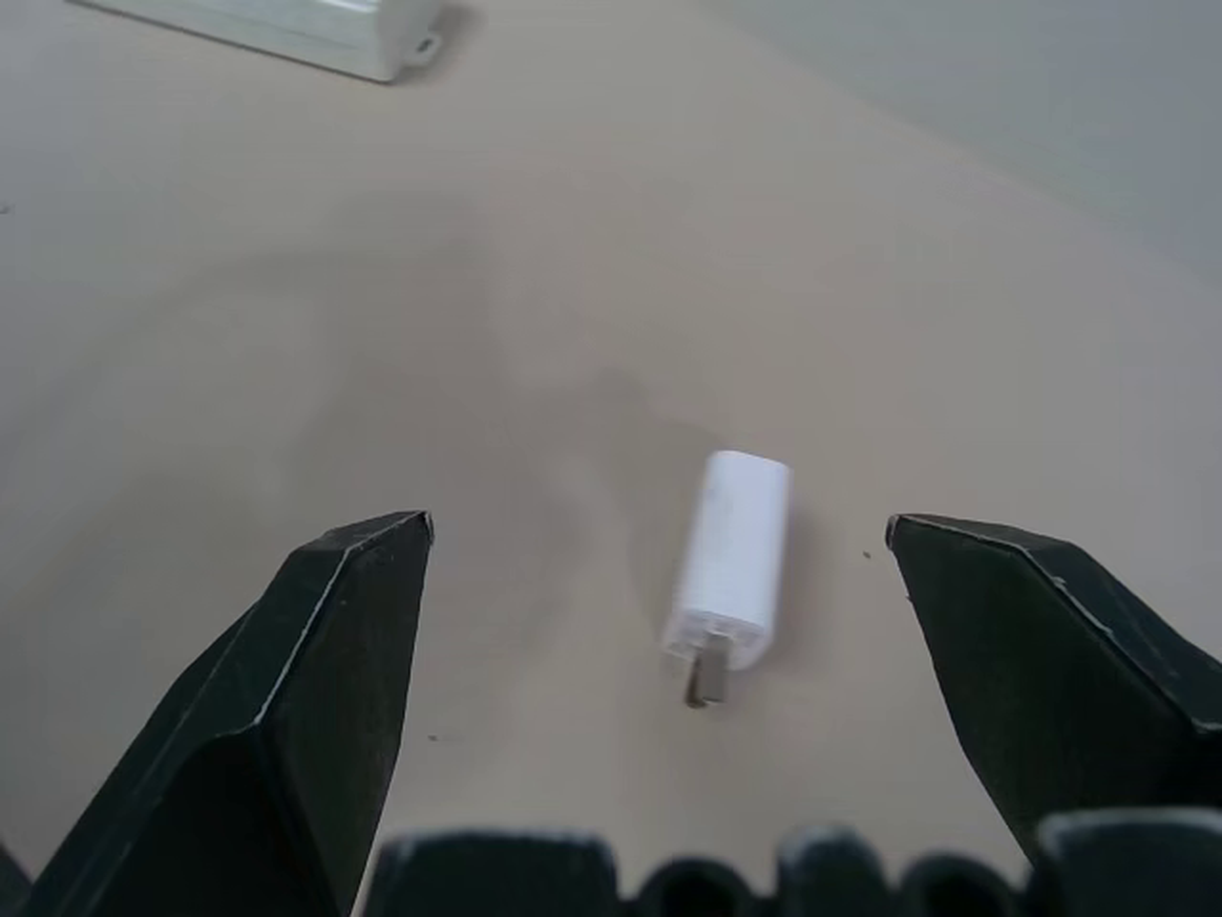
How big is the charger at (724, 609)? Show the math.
Actual span ≈ 6.2 cm
Endpoints: (701, 706), (762, 459)
Apparent span = sqrt((762 - 701)^2 + (706 - 459)^2) = 254 px
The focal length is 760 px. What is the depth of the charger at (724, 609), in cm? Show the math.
Distance from the camera = focal length * actual span / apparent span = 760 * 6.2 / 254 = 18.6 cm
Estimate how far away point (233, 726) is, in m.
0.06
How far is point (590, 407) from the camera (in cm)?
23.4
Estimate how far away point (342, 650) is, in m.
0.07
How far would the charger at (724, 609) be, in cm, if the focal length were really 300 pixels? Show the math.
Distance from the camera = focal length * actual span / apparent span = 300 * 6.2 / 254 = 7.3 cm
